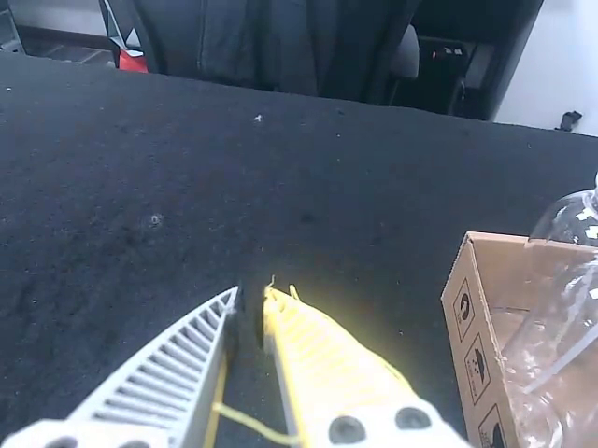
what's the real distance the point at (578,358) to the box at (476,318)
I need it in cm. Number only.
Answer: 7.1
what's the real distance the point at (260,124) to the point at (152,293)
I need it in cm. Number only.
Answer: 18.2
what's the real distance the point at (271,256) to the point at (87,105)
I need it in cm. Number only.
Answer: 23.6
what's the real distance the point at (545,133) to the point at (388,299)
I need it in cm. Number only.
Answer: 23.7
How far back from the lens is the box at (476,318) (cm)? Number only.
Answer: 19.2
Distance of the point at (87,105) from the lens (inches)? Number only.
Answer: 14.7
